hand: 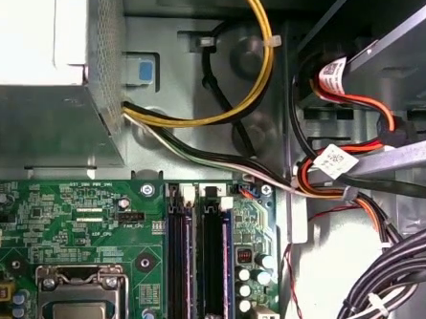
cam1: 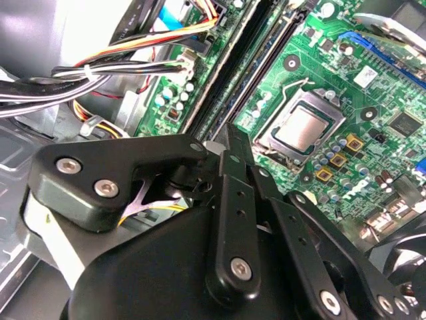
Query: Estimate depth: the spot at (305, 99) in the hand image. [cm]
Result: Looks like 24.6 cm.
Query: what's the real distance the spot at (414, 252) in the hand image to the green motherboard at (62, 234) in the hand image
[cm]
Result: Close to 18.5 cm.
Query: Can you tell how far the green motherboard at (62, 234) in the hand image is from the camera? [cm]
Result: Roughly 21.4 cm.
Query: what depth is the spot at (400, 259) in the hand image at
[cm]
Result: 18.8 cm from the camera.
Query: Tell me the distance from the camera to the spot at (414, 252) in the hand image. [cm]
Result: The spot at (414, 252) in the hand image sits about 18.4 cm away.
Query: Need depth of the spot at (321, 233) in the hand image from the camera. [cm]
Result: The depth is 25.8 cm.
